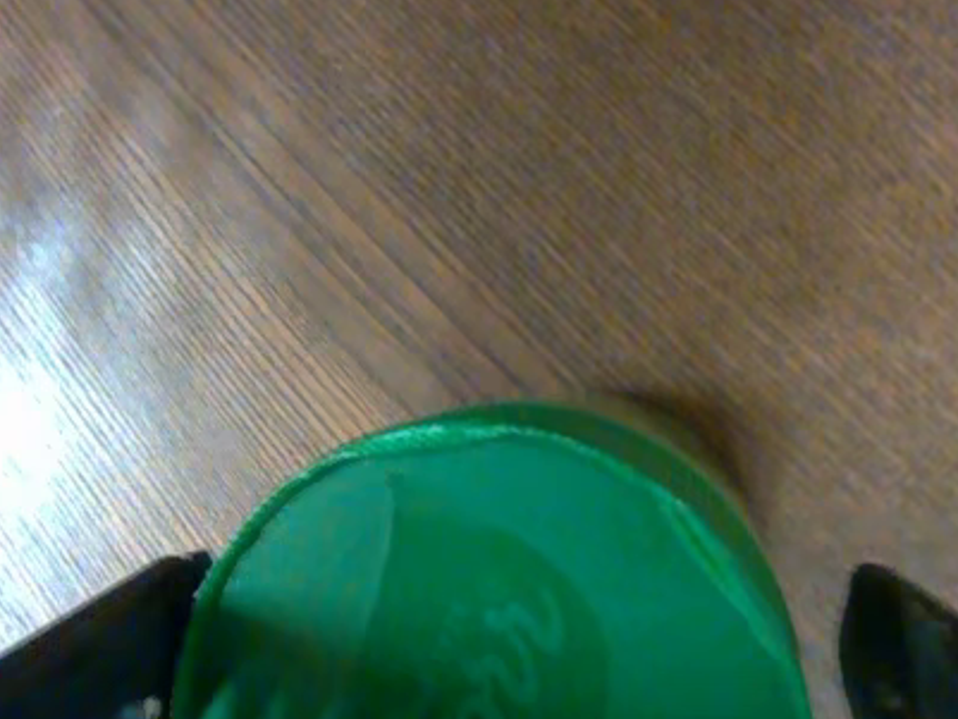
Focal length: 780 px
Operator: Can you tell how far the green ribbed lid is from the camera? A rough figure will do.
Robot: around 3 inches
